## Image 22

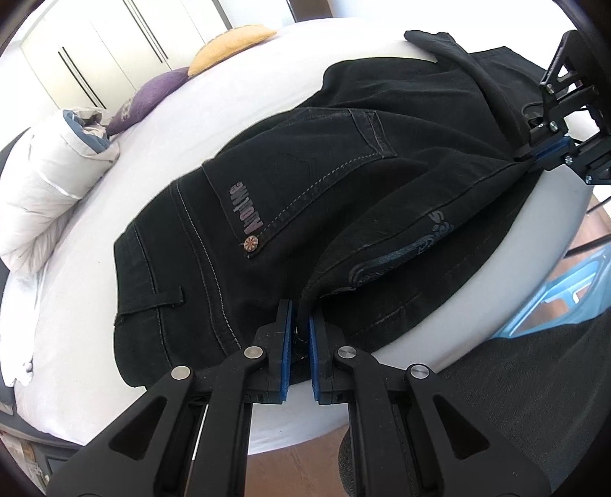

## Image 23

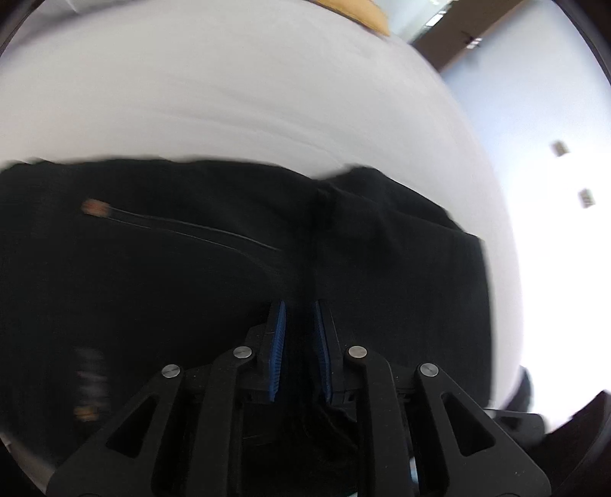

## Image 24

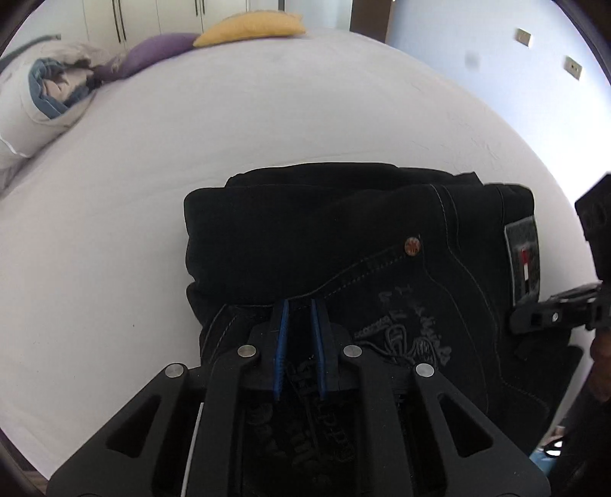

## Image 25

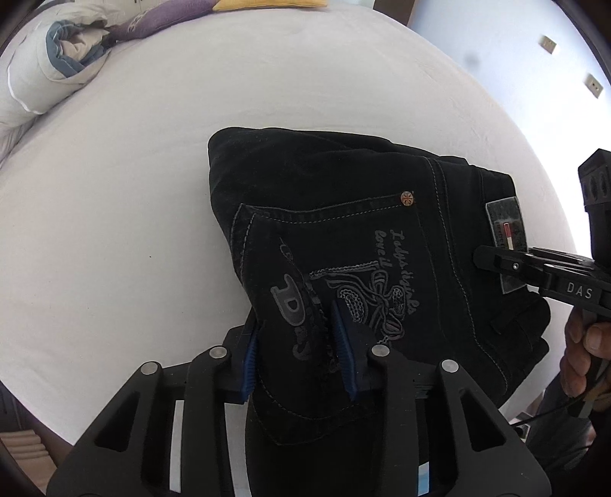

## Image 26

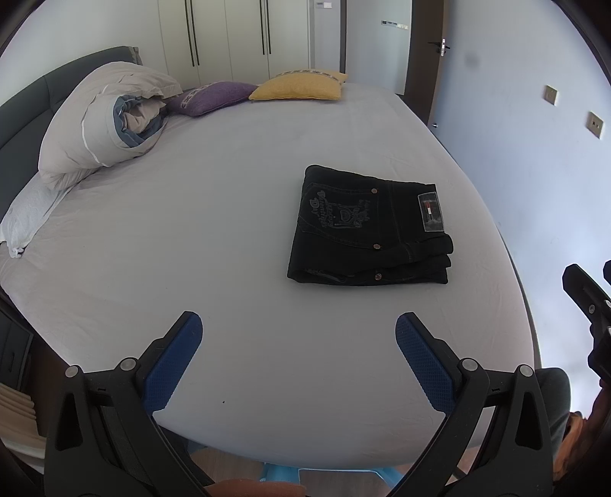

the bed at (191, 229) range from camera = 411 mm
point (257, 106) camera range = 926 mm
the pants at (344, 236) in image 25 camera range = 135 mm
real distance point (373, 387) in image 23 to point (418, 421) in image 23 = 21 mm
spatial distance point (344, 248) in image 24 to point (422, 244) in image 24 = 51 mm
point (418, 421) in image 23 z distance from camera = 52 mm
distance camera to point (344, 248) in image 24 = 131 mm
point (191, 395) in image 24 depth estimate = 61 mm
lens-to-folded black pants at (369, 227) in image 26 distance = 366 mm
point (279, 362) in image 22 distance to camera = 81 mm
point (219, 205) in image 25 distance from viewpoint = 131 mm
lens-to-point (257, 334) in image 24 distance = 89 mm
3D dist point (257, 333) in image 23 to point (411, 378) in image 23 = 64 mm
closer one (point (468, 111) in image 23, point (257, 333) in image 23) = Point (257, 333) in image 23
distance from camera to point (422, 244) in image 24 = 133 mm
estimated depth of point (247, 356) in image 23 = 76 mm
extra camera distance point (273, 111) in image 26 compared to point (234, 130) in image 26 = 135 mm
